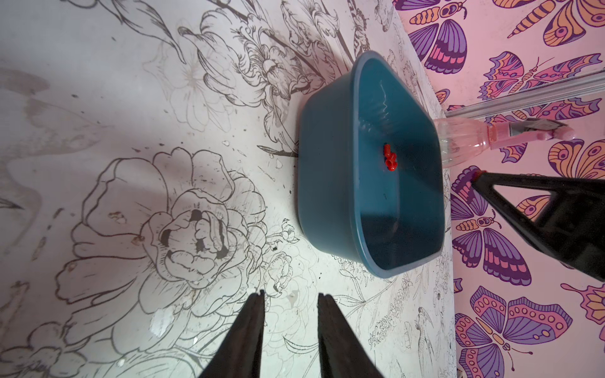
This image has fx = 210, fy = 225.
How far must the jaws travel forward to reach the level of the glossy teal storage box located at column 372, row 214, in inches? 6.5 inches from the fingertips.
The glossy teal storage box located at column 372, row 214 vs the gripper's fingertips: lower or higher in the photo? The glossy teal storage box located at column 372, row 214 is higher in the photo.
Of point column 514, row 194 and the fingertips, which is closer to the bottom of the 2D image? The fingertips are closer to the bottom edge than point column 514, row 194.
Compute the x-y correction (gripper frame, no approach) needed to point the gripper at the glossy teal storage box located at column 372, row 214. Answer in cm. It's 10.5 centimeters to the right and 6.7 centimeters down.
